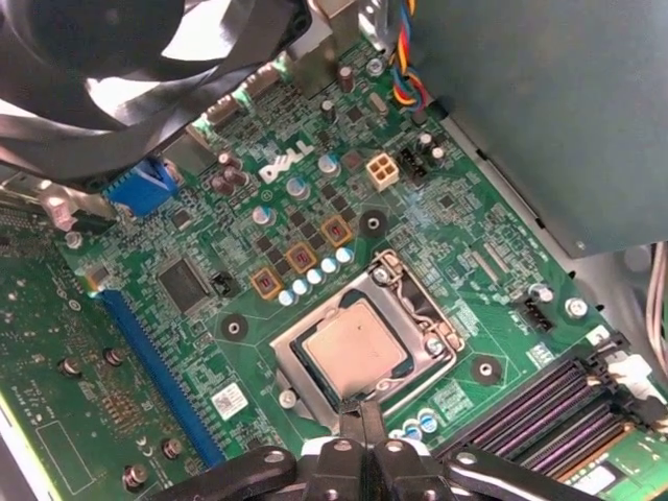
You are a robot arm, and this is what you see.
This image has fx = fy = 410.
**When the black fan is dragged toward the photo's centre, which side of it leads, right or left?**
right

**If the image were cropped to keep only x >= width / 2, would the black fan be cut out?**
yes

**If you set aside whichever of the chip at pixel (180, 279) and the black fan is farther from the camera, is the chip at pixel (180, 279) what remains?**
no

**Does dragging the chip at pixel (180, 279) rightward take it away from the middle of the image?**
no

